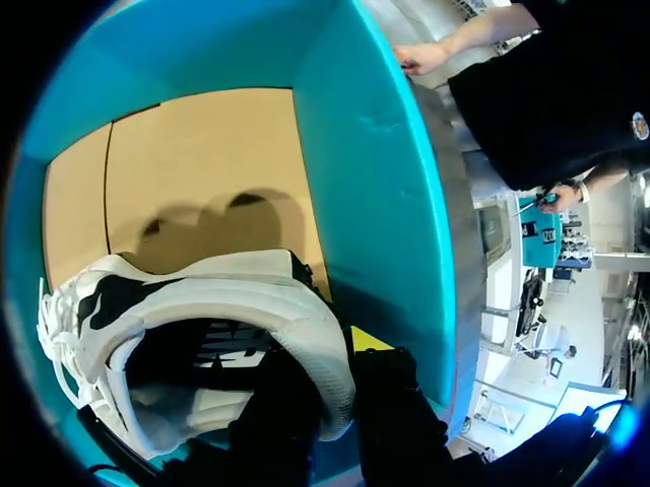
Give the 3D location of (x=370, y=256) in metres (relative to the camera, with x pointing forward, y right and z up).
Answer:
(0.133, 0.019, -0.004)

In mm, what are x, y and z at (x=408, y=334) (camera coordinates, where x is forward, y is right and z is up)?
(115, 41, -50)

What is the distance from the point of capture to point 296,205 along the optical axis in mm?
185

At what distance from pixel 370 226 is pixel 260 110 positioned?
157mm

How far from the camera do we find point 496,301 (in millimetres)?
1733

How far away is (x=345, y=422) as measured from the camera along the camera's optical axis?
0.06m

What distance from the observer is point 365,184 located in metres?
0.12

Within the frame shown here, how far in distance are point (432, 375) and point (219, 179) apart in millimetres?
212

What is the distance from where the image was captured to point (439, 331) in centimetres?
9.4

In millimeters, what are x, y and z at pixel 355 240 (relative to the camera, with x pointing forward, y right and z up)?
(144, 11, 6)

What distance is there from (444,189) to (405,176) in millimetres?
254

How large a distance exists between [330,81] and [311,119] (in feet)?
0.14

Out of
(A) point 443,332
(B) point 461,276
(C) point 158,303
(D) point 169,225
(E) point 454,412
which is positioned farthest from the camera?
(E) point 454,412

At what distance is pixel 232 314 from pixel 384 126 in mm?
106

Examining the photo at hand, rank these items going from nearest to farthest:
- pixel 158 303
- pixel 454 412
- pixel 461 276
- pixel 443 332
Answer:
1. pixel 158 303
2. pixel 443 332
3. pixel 461 276
4. pixel 454 412

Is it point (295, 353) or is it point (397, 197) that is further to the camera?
point (397, 197)

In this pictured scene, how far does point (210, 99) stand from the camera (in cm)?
14.0

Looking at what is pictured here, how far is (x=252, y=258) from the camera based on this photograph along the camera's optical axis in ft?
0.33

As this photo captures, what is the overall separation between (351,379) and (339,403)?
0.01m

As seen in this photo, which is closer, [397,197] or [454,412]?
[397,197]

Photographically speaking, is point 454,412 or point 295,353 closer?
point 295,353

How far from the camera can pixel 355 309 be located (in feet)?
0.55

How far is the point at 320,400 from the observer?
6.3 centimetres
